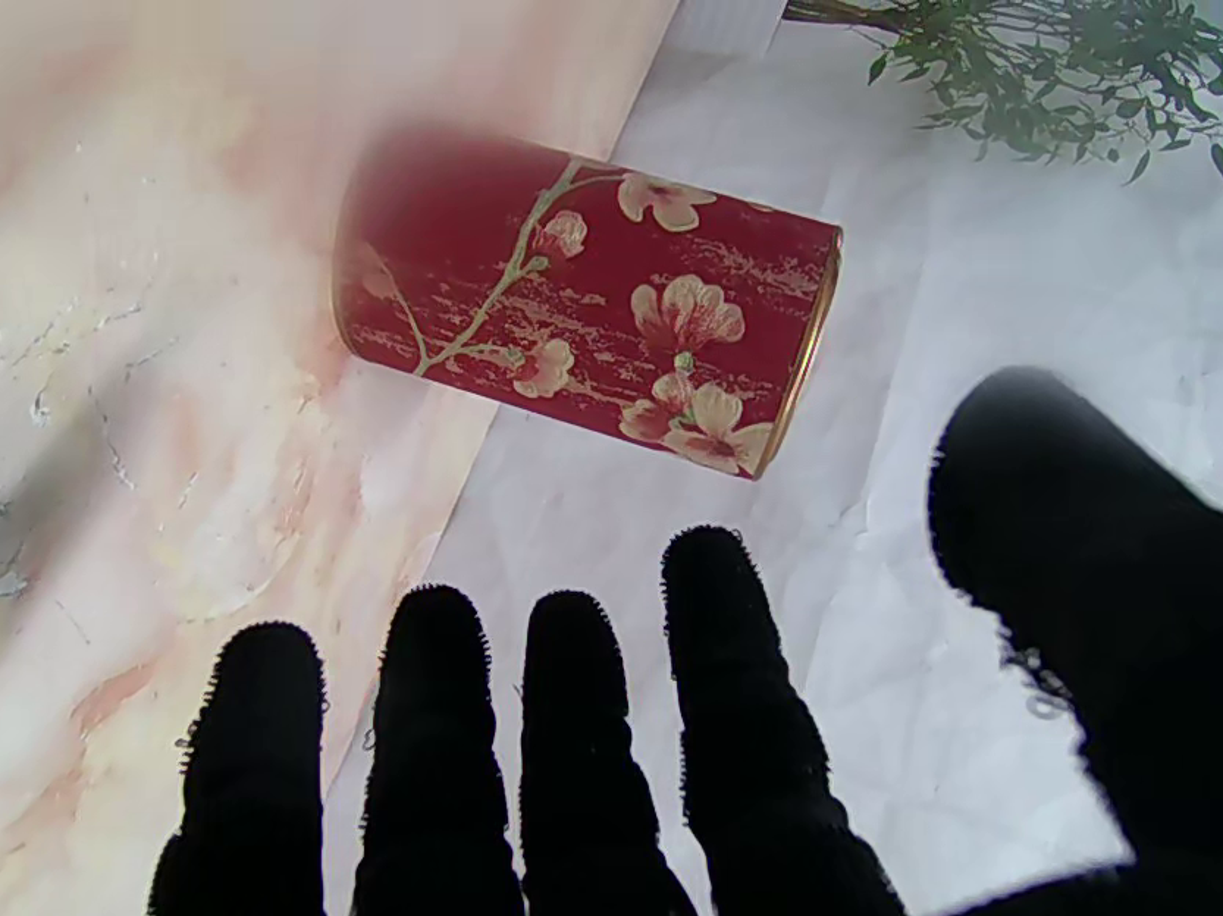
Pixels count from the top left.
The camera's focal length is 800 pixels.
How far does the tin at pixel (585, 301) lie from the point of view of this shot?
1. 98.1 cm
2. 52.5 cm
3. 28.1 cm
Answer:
3
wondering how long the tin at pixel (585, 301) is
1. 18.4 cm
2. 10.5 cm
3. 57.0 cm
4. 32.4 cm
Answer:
1
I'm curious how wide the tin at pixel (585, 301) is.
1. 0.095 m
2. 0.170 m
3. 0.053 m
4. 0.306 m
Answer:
1
